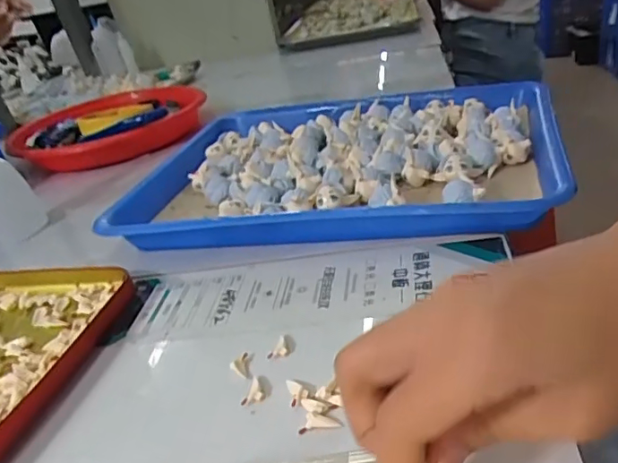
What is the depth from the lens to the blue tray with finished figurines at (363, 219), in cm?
44.4
